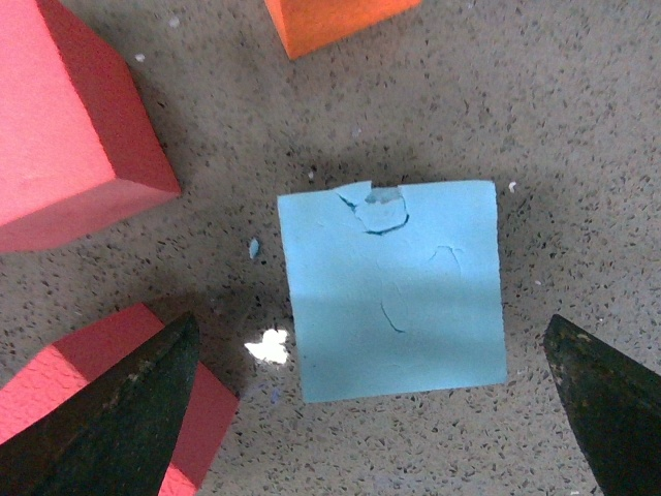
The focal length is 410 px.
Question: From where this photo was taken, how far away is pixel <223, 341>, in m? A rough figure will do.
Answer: approx. 0.17 metres

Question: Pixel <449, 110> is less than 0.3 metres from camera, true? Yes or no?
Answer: yes

